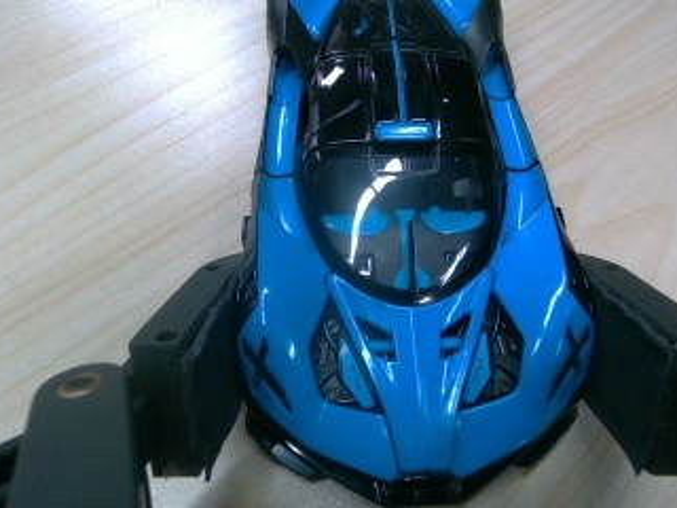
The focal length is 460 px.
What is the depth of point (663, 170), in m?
0.133
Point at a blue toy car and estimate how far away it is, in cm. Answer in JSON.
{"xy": [415, 333], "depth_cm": 7.3}
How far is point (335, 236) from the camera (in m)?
0.078
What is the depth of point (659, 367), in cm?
6.5
